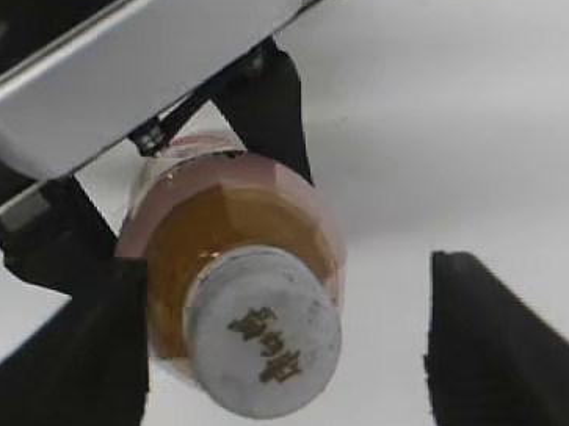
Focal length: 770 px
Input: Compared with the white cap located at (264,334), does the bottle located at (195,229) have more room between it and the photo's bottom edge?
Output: yes
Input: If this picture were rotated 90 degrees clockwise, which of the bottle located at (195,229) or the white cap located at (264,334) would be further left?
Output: the white cap
